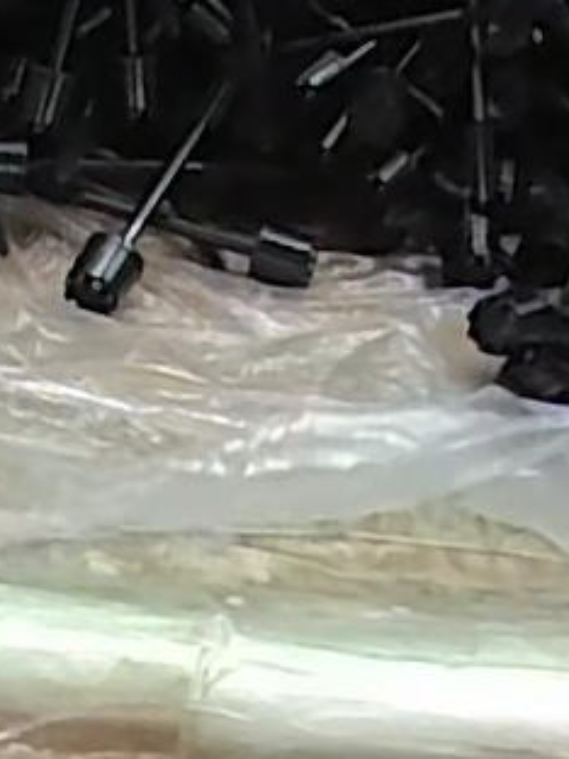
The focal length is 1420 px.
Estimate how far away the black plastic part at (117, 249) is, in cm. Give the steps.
Endpoints: (227, 79), (82, 309)
Physical size ≈ 6.8 cm
Apparent size = √((227 - 82)² + (309 - 79)²) = 272 px
Distance = focal length · physical size / apparent size = 1420 · 6.8 / 272 = 35.5 cm
